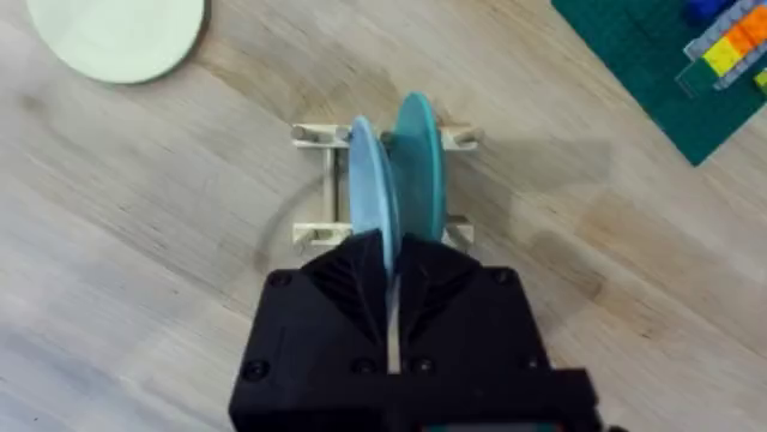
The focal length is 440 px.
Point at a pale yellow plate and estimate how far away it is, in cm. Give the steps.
Position in the image: (116, 36)
Endpoints: (43, 42), (198, 42)
Apparent span = 198 - 43 = 155 px
Physical span ≈ 10.1 cm
Distance from the camera = focal length * physical span / apparent span = 440 * 10.1 / 155 = 28.7 cm
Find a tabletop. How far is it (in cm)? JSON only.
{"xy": [144, 240], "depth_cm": 31.6}
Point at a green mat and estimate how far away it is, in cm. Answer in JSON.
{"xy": [653, 72], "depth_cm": 31.1}
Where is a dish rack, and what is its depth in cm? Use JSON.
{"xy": [314, 135], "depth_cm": 29.5}
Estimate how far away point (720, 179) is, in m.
0.325
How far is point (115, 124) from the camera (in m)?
0.306
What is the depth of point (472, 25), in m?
0.306
